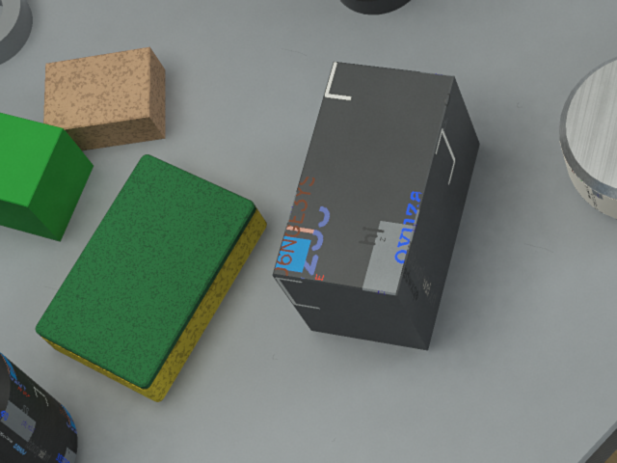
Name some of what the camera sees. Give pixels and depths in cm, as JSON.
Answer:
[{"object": "box", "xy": [107, 98], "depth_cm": 100.6}]

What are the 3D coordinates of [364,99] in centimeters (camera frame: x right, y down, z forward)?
(2.8, -6.6, 90.7)

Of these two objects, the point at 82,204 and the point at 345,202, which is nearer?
the point at 345,202

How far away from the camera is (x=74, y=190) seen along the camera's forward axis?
3.315 feet

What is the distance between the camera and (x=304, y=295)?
2.945ft

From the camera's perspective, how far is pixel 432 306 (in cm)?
92.4

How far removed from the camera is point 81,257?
0.97m

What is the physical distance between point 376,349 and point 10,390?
7.50 inches

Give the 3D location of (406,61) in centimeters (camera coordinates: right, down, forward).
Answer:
(5.4, -9.4, 100.1)

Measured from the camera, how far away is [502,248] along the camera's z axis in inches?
37.07

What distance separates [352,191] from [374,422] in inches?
4.78

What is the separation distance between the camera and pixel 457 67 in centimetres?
99.2

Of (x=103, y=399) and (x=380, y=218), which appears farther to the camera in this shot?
(x=103, y=399)

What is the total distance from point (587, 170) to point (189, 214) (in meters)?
0.21

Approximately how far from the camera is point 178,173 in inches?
38.43

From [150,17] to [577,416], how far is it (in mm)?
350

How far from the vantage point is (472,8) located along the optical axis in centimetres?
100.4

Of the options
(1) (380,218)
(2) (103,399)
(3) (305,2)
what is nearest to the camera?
(1) (380,218)
